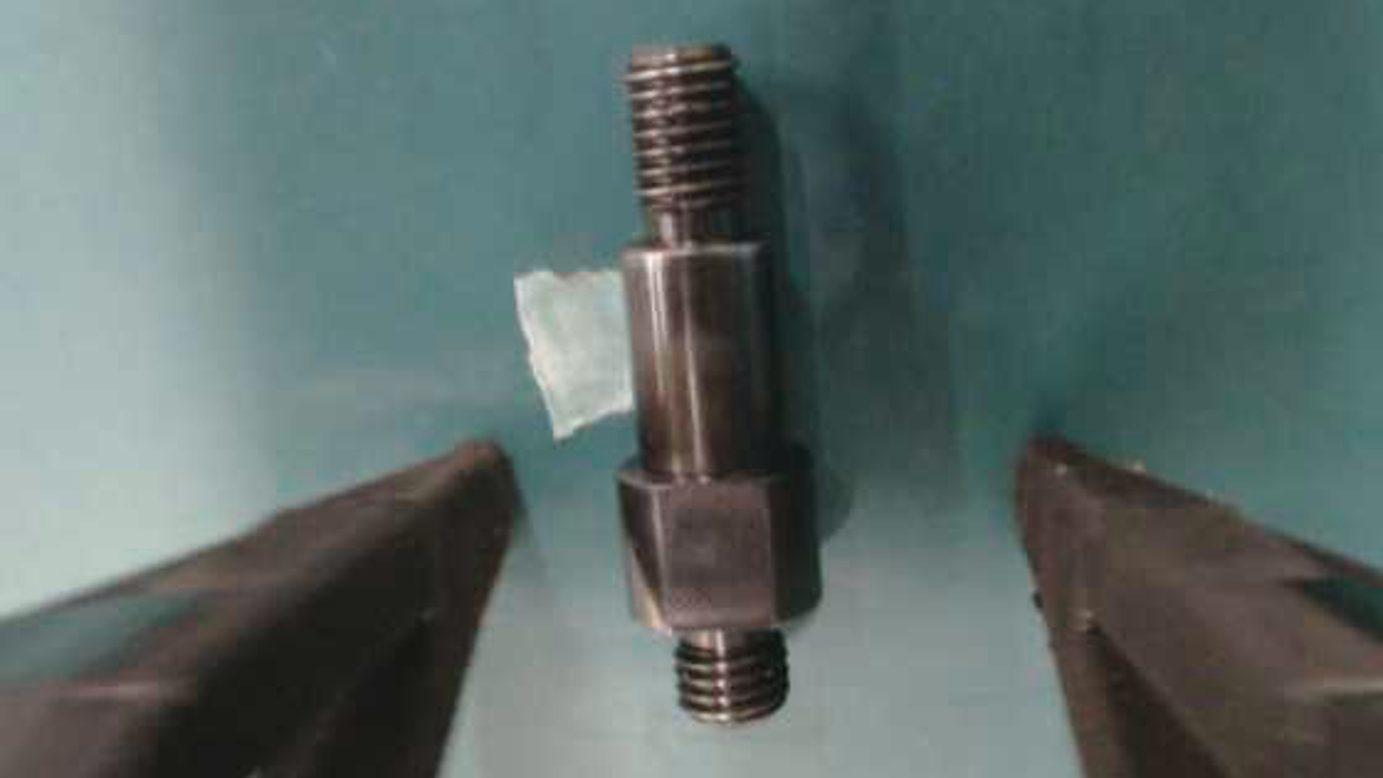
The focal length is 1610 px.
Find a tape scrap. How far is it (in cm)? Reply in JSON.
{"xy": [574, 349], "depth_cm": 15.8}
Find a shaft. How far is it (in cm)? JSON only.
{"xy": [705, 443], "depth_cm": 14.6}
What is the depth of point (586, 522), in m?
0.16
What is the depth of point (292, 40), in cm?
14.8
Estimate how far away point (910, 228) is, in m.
0.15
